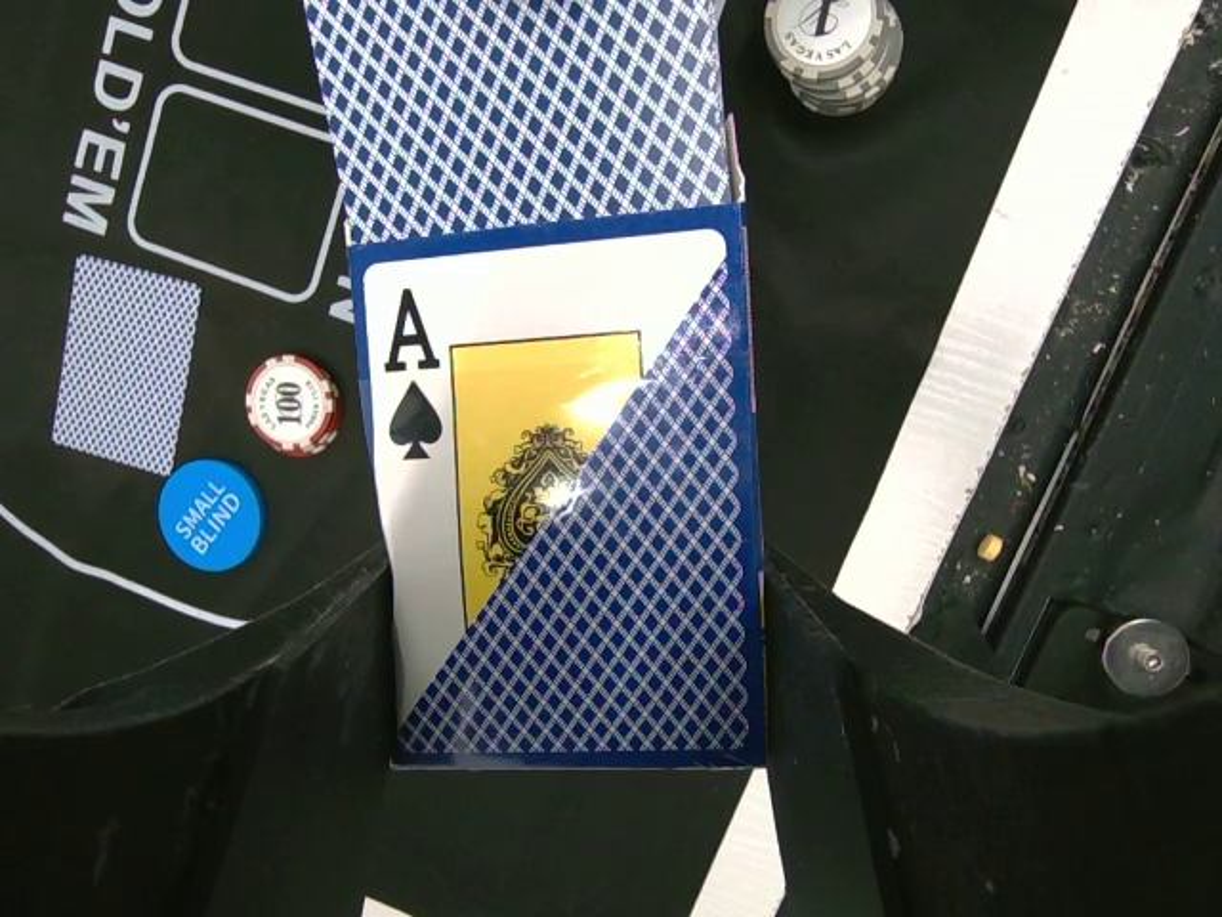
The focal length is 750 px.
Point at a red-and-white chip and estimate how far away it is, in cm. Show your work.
Position in the image: (294, 411)
Opposite edges: (294, 356), (294, 455)
Span in pixels = 455 - 356 = 99 px
Real span ≈ 4.2 cm
Distance = focal length * real span / span in pixels = 750 * 4.2 / 99 = 31.8 cm
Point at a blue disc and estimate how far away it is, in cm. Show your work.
Position in the image: (210, 511)
Opposite edges: (202, 570), (220, 461)
Span in pixels = sqrt((220 - 202)^2 + (570 - 461)^2) = 110 px
Real span ≈ 5.1 cm
Distance = focal length * real span / span in pixels = 750 * 5.1 / 110 = 34.8 cm
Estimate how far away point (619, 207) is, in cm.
11.1
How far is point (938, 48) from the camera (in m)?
0.275
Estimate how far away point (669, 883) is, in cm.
32.5
